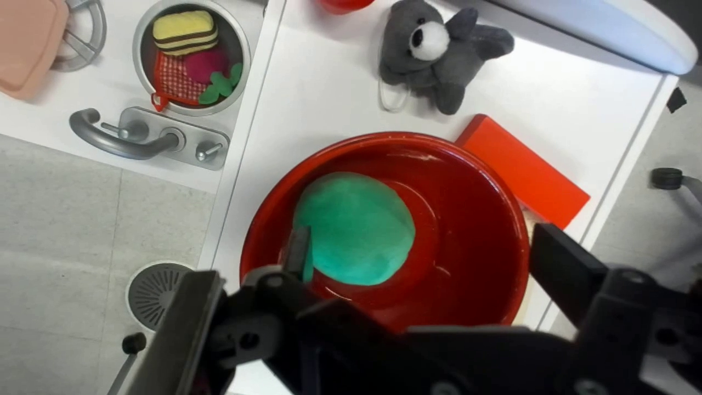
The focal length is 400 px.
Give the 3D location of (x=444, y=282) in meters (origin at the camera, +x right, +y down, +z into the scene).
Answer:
(0.062, 0.056, 0.263)

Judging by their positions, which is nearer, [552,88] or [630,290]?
[630,290]

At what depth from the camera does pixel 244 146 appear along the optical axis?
0.803 feet

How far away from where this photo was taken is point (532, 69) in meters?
0.25

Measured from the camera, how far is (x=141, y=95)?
58.2 centimetres

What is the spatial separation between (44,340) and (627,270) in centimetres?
147.3

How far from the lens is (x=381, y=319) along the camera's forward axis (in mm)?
268

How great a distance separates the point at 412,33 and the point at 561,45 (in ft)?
0.36

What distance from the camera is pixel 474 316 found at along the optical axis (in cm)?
24.3

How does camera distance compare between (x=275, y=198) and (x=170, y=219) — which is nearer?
(x=275, y=198)

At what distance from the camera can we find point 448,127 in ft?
0.84

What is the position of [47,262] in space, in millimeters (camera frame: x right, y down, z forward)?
(-825, 178, 1098)

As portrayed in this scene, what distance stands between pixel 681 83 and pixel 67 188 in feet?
5.60

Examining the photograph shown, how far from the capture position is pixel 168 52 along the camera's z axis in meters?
0.58

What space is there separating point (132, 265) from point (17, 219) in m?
0.31

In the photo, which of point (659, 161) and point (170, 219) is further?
point (659, 161)

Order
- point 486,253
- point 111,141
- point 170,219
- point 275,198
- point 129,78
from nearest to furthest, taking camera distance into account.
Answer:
point 275,198, point 486,253, point 111,141, point 129,78, point 170,219

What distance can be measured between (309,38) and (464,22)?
86 millimetres

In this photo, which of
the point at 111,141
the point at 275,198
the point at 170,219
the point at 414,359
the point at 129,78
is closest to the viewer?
the point at 414,359

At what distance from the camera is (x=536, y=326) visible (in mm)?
298

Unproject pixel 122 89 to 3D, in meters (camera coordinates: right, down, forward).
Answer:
(-0.327, -0.155, 0.578)

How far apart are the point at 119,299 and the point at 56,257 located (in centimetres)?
19.8

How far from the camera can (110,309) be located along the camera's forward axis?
114.9 cm
